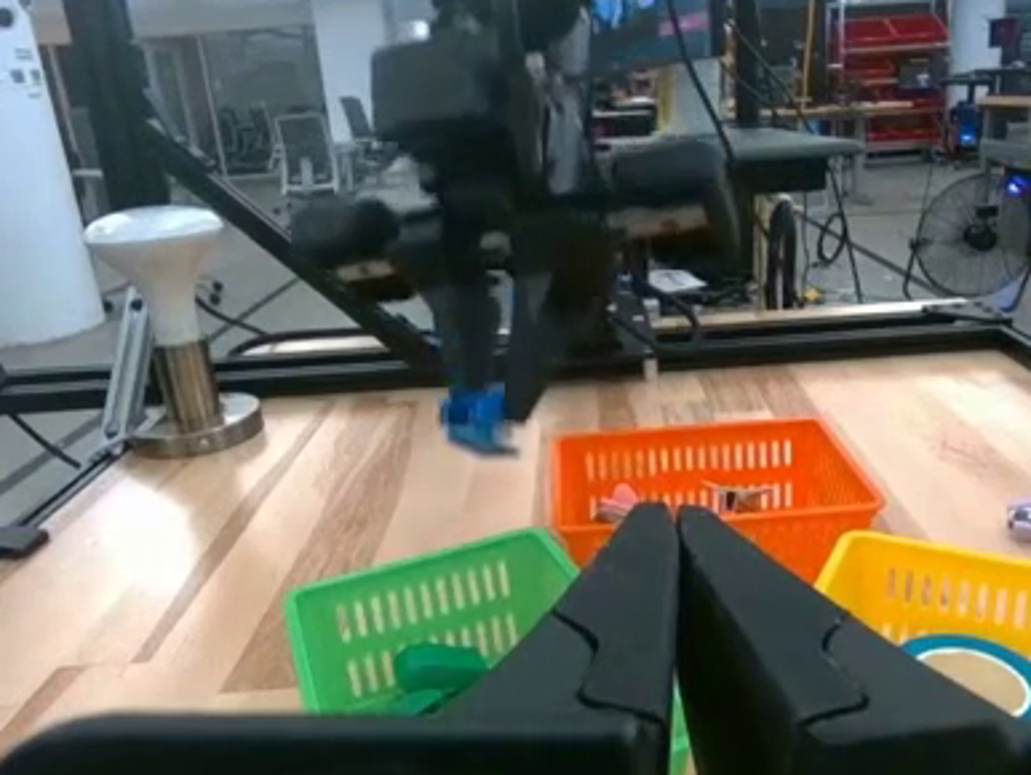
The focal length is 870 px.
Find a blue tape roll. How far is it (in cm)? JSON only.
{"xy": [1013, 658], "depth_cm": 32.6}
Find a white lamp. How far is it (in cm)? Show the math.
Location: (153, 241)
Endpoints: (149, 210), (200, 454)
Size in pixels = sqrt((200 - 149)^2 + (454 - 210)^2) = 249 px
Real size ≈ 18.0 cm
Depth = focal length * real size / size in pixels = 870 * 18.0 / 249 = 62.9 cm
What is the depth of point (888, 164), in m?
4.073
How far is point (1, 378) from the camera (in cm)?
78.9
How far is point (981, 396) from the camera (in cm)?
65.6
